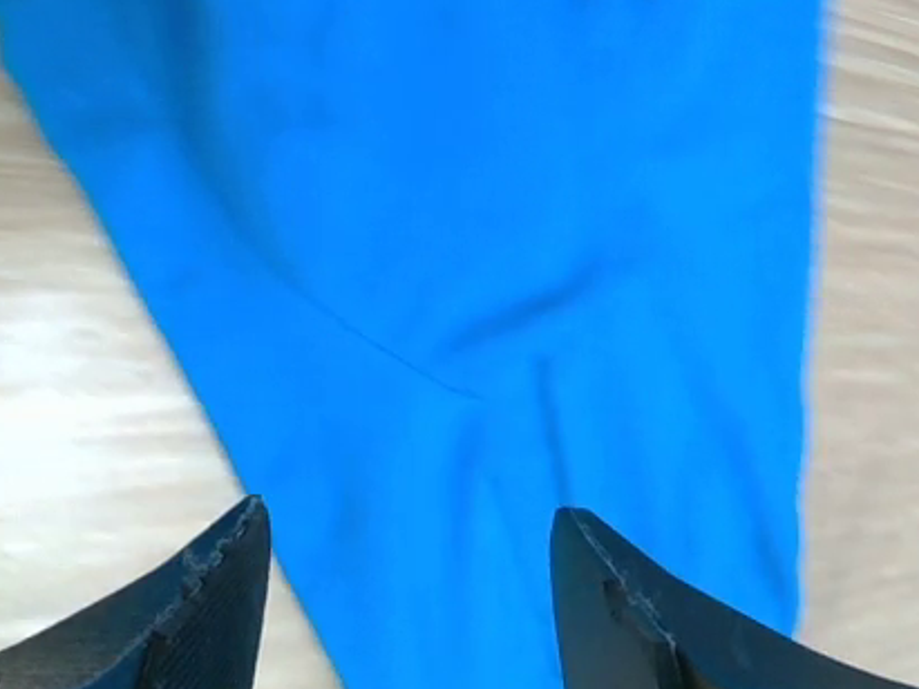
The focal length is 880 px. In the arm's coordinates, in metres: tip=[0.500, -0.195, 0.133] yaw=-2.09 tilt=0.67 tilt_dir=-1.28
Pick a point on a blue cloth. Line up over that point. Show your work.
Blue cloth: at (437, 153)
Spot straight below the gripper: (216, 329)
Offset right in the picture ≈ 0.066 m
Offset up in the picture ≈ 0.044 m
Picture right, in the arm's axes = (cos(yaw), sin(yaw)) = (cos(-2.09), sin(-2.09)) = (-0.496, -0.868)
Picture up, in the arm's axes = (-sin(yaw), cos(yaw)) = (0.868, -0.496)
Move = offset right × picture right + offset up × picture up = 0.066 × (-0.496, -0.868) + 0.044 × (0.868, -0.496) = (0.005, -0.079) m
Goal = tip + move = (0.500, -0.195) + (0.005, -0.079) = (0.505, -0.274) m
Distance to move = √(0.005² + (-0.079)²) = 0.079 m
Already lined up (within 0.02 m)? 0.079 ≥ 0.02, so no
